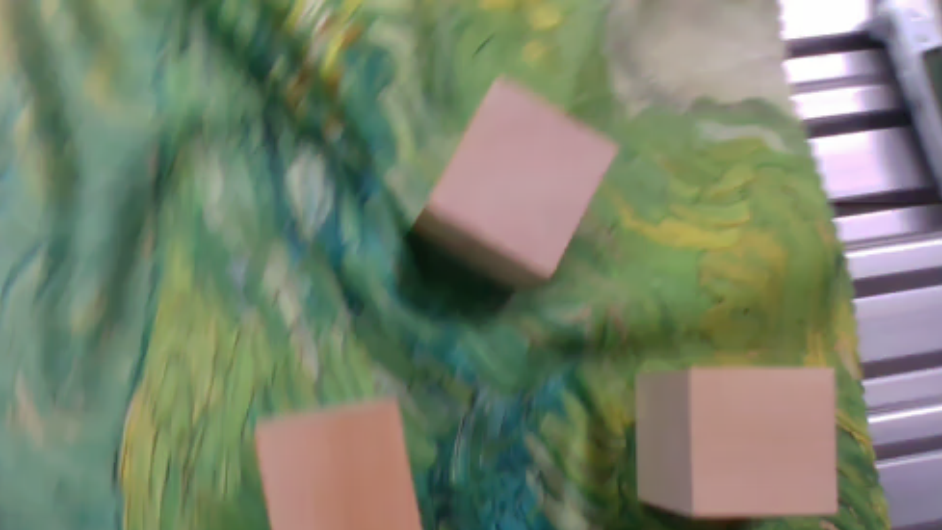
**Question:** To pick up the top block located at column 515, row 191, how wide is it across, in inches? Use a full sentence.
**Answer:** The top block located at column 515, row 191 is approximately 2.2 in in width.

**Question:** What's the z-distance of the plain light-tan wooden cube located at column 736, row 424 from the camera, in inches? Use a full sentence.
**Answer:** The photo places the plain light-tan wooden cube located at column 736, row 424 at a depth of 13.8 in.

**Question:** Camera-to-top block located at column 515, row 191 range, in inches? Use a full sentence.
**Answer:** The top block located at column 515, row 191 appears at a camera distance of 13.6 in.

